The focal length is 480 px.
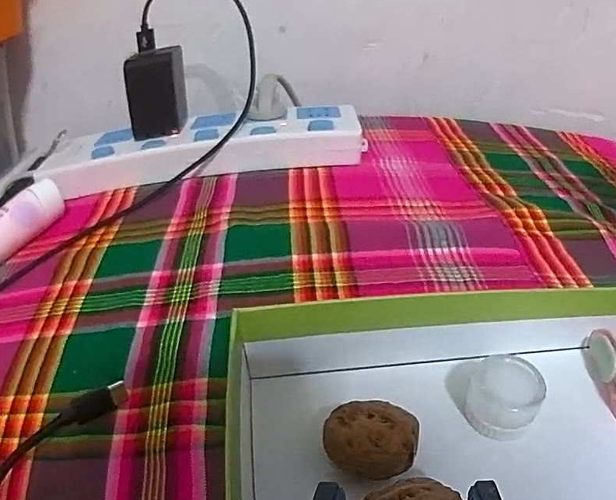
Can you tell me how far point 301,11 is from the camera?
44.1 centimetres

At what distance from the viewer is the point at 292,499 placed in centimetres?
13.6

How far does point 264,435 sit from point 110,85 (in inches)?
17.46

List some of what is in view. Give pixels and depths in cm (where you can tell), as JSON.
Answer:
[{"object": "black charger", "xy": [219, 145], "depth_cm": 33.1}, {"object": "clear round jar", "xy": [503, 394]}]

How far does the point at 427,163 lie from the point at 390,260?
0.465 ft

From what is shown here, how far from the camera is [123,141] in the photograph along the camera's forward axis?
14.07 inches

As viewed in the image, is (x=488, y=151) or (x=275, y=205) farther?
(x=488, y=151)

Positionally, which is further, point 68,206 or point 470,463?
point 68,206

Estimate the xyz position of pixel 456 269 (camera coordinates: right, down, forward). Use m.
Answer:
(0.076, 0.009, 0.237)

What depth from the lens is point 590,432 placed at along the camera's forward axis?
14.8 cm

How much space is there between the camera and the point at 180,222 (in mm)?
291

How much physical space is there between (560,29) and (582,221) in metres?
0.29

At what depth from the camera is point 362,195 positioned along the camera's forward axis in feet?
1.00

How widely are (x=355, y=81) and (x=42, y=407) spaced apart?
0.42 m

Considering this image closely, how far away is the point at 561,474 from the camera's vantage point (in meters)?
0.14

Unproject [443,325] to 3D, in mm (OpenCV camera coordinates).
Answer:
(50, 27, 170)

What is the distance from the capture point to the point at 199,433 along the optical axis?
0.16 meters

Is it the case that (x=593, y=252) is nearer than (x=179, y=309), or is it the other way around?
(x=179, y=309)
